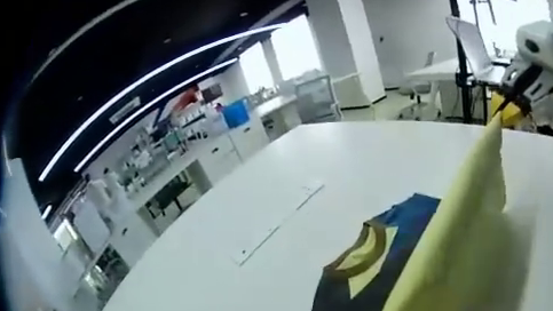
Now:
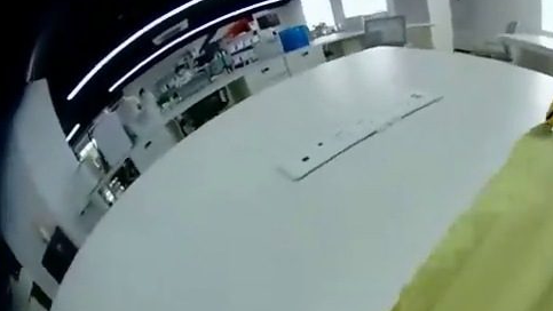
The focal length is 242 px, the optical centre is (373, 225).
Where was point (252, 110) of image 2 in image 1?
[209, 209]
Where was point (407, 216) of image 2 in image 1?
[287, 278]
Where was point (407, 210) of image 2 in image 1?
[288, 275]
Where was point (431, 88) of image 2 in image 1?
[319, 178]
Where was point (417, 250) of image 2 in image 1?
[290, 293]
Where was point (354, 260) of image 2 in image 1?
[265, 301]
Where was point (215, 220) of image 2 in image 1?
[203, 293]
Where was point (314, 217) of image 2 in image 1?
[249, 285]
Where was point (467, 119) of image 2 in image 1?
[333, 204]
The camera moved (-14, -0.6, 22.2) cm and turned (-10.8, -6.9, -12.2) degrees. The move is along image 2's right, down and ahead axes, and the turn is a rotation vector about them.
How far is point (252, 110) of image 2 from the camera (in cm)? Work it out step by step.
In image 1: (209, 209)
Lens distortion: too large to triangulate
Depth by eye ≈ 52.2 cm
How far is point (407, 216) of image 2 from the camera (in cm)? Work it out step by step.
In image 1: (287, 278)
Lens distortion: too large to triangulate
Depth by eye ≈ 20.7 cm
